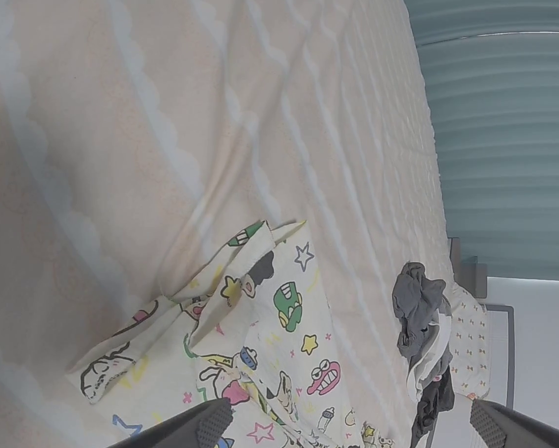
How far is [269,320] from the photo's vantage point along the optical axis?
203mm

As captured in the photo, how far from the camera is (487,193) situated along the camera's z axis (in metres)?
1.216

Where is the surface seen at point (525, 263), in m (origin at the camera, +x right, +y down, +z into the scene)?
(1.749, 0.200, 1.274)

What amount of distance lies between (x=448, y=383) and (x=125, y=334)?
1031mm

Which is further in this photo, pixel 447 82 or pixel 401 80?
pixel 447 82

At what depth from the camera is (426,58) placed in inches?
40.67

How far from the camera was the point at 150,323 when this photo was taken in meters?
0.137

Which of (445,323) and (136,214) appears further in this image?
(445,323)

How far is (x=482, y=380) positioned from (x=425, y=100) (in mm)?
1463

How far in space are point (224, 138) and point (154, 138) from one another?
56 mm

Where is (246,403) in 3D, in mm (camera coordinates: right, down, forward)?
(-32, 131, 166)

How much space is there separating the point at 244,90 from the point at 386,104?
1.396ft

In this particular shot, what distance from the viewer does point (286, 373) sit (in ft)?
0.678

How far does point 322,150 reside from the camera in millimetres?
319

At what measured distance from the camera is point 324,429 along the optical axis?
25.2cm

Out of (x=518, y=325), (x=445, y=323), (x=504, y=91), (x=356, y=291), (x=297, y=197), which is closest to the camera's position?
(x=297, y=197)

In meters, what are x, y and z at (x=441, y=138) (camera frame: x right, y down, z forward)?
(0.858, -0.519, 1.222)

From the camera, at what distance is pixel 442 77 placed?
104.1 centimetres

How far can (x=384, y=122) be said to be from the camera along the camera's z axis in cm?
50.0

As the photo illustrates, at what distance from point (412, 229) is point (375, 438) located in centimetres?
52.3

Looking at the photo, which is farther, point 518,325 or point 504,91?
point 518,325

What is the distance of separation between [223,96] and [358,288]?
306 mm

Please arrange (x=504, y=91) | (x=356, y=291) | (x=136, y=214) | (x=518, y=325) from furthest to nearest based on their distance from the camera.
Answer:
(x=518, y=325) → (x=504, y=91) → (x=356, y=291) → (x=136, y=214)
